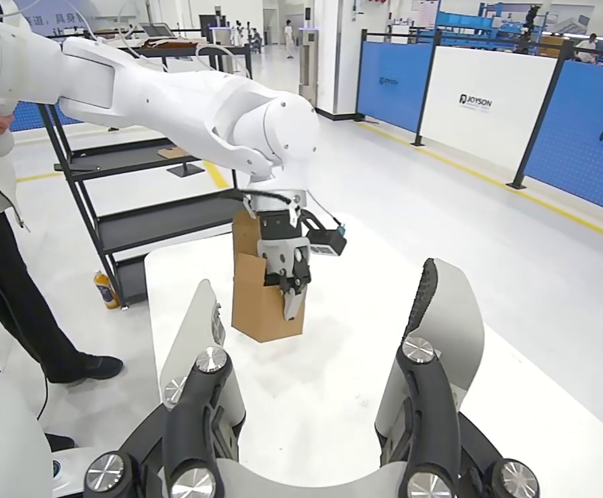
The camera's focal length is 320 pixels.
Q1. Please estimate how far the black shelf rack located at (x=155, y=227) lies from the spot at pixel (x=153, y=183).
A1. Approximately 1.38m

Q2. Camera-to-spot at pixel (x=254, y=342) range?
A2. Approximately 0.58m

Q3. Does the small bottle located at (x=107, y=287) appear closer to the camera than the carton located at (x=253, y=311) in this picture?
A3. No

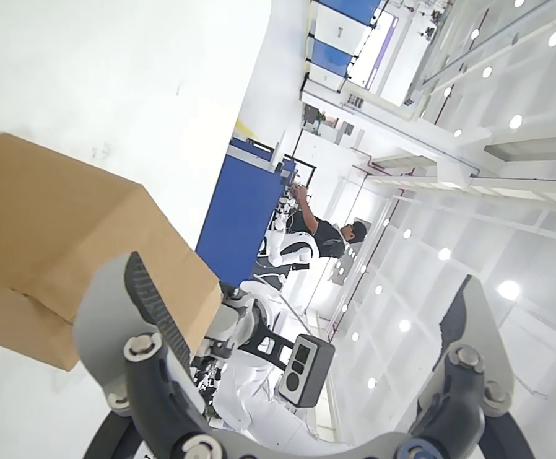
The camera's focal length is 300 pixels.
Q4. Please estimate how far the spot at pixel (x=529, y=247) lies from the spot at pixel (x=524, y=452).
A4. Approximately 9.77m

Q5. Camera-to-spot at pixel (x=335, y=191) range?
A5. Approximately 9.18m

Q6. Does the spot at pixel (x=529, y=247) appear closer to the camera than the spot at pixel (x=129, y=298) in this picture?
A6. No

